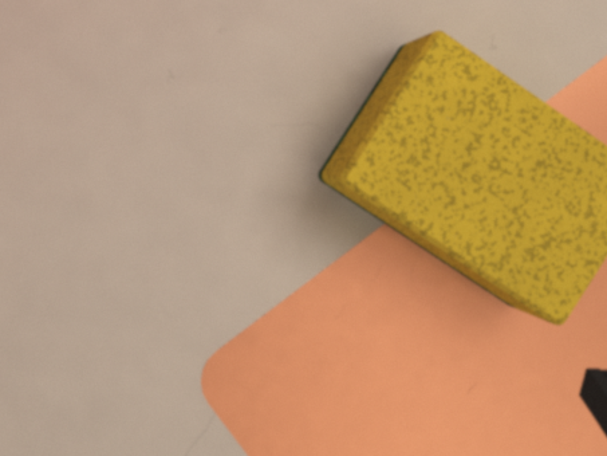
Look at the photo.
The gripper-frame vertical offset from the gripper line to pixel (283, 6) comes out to 0.5 cm up.
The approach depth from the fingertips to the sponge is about 18.9 cm.
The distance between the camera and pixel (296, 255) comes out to 32.8 cm.
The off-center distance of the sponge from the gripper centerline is 10.4 cm to the right.
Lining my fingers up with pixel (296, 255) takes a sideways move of 3.5 cm to the right.
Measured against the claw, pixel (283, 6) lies right.
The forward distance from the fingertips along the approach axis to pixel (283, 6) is 24.6 cm.
